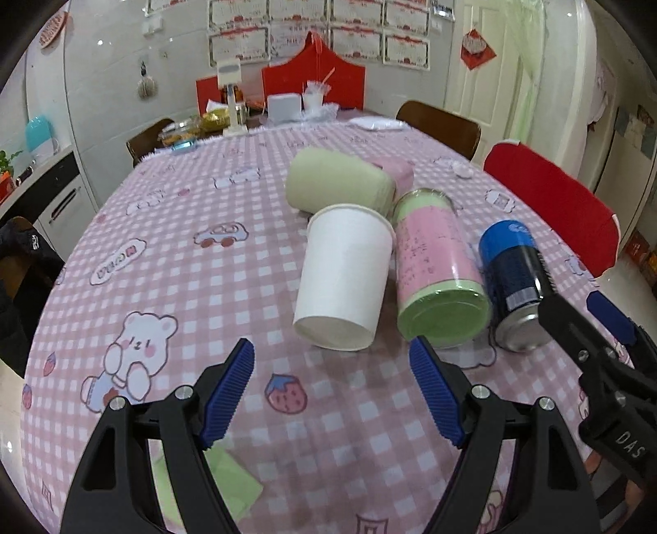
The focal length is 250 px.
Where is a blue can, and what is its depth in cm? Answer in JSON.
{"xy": [516, 277], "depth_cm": 15.7}
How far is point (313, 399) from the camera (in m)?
0.15
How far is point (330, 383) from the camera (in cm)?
16.1
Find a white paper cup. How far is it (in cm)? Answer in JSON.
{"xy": [350, 240], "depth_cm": 16.8}
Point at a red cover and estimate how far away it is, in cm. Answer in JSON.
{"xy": [315, 60], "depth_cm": 70.7}
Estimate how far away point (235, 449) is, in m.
0.12
